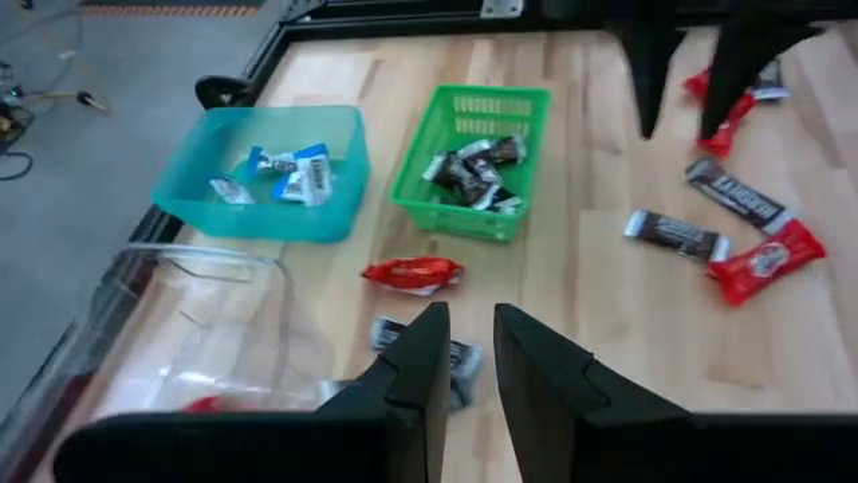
<question>If a wipe transition reveals the image starting from the left edge, is the gripper revealed before or after the red candy seen at 746,273? Format: JSON</question>
<answer>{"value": "before"}</answer>
<question>Swinging the camera to the left, is the red candy seen at 746,273 lost from view earlier or later than the middle of the current shot? Format: JSON</question>
<answer>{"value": "earlier"}</answer>
